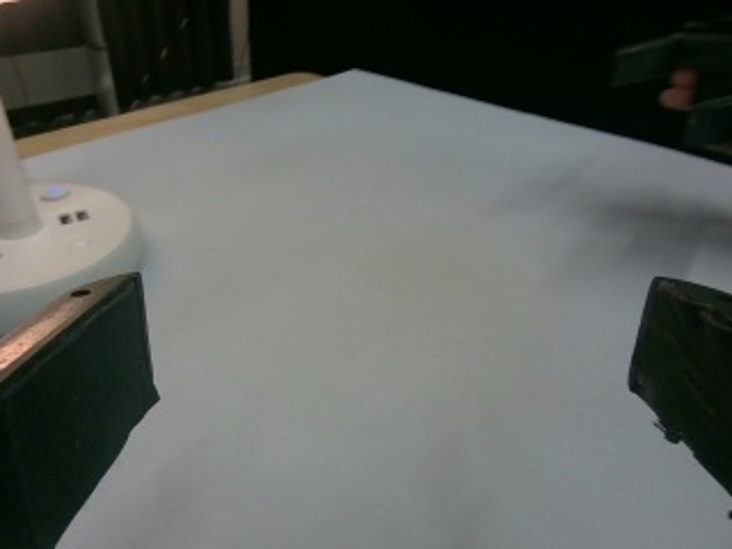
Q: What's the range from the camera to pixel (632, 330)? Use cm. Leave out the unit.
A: 28.4
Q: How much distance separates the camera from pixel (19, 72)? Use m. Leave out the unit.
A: 1.547
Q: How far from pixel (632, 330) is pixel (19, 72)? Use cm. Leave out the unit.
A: 192.1
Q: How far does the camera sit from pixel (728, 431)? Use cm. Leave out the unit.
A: 7.0
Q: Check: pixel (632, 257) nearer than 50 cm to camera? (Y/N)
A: Y.
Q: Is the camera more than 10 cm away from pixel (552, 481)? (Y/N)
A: Y.
